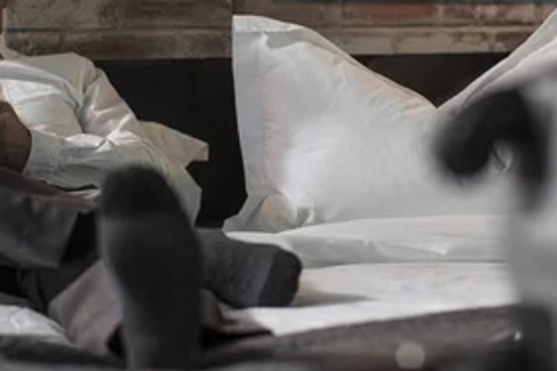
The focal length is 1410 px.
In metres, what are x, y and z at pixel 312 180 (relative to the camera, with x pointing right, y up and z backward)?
(0.06, 0.01, -2.66)

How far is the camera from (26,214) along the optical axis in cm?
185

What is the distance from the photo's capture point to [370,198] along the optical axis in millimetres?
2592

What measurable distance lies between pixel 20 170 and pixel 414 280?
731 mm

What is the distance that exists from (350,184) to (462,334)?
1.06 meters

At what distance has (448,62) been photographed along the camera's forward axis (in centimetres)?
314

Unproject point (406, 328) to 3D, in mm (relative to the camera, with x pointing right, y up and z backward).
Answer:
(149, -166, -1659)

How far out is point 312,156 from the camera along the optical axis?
2.69 m

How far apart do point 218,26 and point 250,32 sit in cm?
30

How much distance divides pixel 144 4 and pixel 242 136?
44 centimetres

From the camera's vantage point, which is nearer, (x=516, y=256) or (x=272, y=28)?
(x=516, y=256)

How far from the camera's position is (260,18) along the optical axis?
2874mm

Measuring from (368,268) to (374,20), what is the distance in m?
1.22

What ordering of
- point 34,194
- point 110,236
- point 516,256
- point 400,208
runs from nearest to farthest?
point 516,256, point 110,236, point 34,194, point 400,208

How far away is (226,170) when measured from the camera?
2982 mm

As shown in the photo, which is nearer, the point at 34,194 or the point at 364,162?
the point at 34,194

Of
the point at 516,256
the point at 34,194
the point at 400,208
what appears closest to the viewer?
the point at 516,256

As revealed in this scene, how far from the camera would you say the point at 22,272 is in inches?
80.5

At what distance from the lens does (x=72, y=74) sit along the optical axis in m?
2.77

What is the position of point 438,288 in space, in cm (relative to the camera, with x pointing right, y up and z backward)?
(23, -15, -204)

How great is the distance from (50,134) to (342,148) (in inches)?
21.7

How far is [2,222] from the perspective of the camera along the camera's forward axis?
1.86 meters
